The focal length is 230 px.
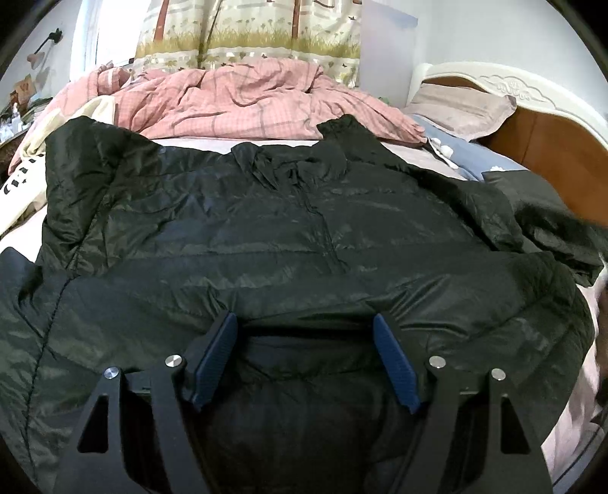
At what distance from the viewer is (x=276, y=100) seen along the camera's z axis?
1.626 feet

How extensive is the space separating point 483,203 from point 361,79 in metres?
1.277

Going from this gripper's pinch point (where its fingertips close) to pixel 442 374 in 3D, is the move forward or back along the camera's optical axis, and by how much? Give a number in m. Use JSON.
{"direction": "back", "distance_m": 0.070}

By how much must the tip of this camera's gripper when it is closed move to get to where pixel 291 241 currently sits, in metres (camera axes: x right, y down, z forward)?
(-0.008, -0.044, 0.044)

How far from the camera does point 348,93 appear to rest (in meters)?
0.545

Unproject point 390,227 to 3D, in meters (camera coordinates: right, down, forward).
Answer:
(0.082, -0.024, 0.205)

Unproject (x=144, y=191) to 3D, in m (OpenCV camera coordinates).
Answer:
(-0.146, -0.058, 0.174)

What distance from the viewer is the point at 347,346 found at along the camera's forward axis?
111mm

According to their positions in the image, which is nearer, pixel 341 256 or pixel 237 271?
pixel 237 271

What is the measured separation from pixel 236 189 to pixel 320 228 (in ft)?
0.328

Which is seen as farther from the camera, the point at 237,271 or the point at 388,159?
the point at 388,159

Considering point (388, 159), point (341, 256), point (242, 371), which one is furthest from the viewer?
point (388, 159)

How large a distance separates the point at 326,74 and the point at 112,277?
1.297 metres

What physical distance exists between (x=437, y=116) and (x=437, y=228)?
0.782 metres

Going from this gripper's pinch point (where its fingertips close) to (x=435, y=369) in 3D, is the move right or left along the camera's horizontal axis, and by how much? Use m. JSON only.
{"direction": "right", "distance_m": 0.046}

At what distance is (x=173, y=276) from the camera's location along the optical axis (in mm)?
131

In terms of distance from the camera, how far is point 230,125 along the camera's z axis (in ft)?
1.486

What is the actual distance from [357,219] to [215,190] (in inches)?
5.57

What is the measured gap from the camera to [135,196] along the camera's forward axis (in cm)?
16.5

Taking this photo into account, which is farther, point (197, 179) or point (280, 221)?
point (197, 179)

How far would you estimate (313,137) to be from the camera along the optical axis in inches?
18.89

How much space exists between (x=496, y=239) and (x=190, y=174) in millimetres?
360

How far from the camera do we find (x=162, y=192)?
0.611 ft

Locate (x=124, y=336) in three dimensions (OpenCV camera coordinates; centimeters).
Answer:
(-9.6, 4.5, 9.3)

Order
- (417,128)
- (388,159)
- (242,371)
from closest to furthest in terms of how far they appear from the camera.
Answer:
(242,371) < (388,159) < (417,128)

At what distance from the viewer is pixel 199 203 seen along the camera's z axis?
196mm

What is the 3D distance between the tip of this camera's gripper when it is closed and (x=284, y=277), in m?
0.027
